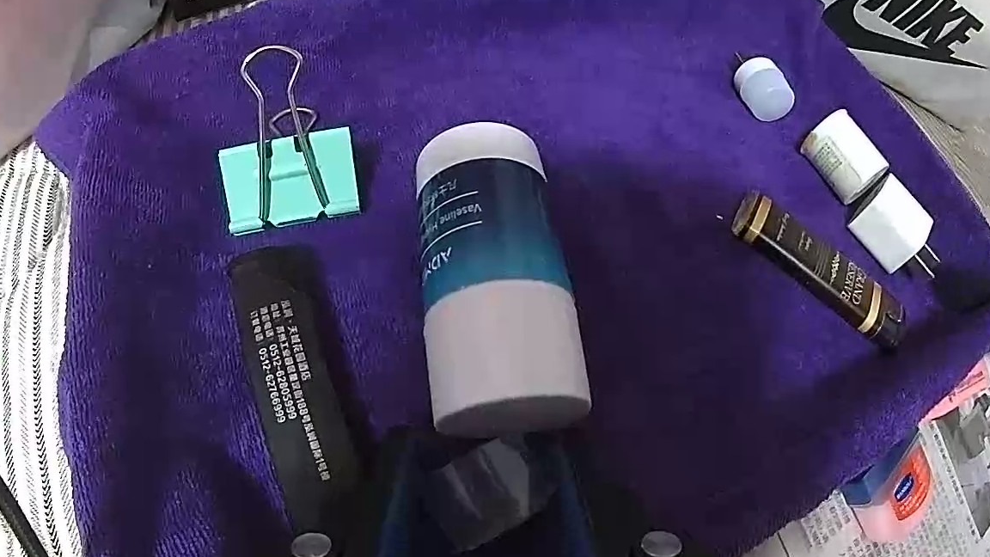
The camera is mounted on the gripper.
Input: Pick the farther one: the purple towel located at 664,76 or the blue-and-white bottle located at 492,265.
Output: purple towel
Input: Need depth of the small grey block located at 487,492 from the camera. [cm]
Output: 10.2
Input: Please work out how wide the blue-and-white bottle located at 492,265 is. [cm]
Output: 3.3
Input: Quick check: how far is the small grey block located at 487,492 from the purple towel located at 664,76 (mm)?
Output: 190
